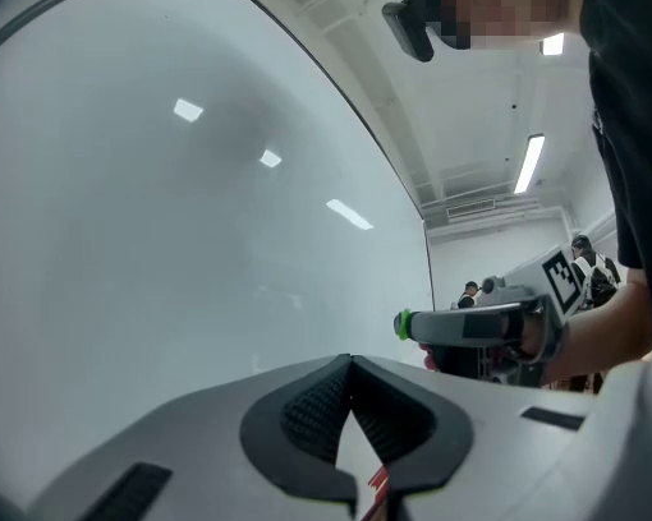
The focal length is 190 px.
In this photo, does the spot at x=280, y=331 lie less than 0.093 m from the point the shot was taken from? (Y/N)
N.
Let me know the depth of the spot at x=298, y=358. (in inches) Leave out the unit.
7.4
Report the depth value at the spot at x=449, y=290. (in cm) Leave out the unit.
342.4
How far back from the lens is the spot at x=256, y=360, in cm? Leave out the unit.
15.1
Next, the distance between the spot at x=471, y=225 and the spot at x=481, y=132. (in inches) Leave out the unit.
72.0
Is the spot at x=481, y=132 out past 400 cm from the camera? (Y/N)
N.
